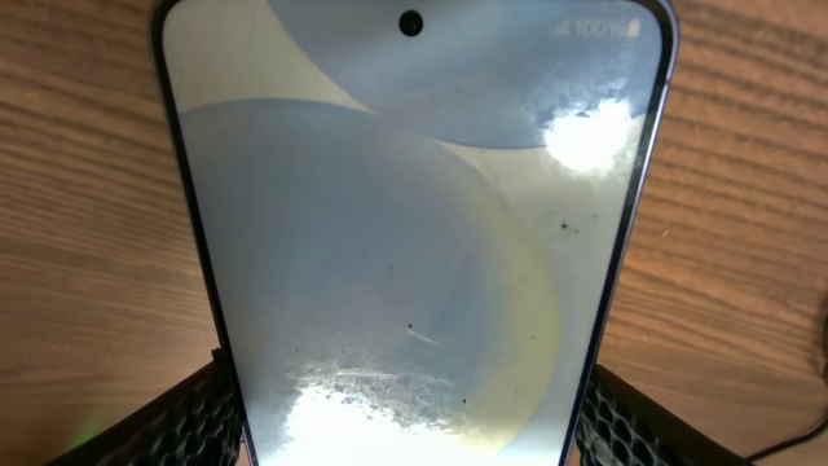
Please say distance from gripper finger tip until the phone at <415, 135>. Reply in plain English.
2.3 inches, roughly.
